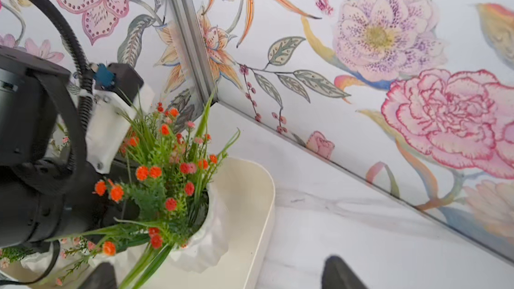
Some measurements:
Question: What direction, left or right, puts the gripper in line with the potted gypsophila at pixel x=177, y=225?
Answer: left

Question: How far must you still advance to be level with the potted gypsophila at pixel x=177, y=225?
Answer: 13.8 cm

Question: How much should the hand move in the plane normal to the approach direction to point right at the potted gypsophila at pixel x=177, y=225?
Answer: left: 3.5 cm and down: 12.1 cm

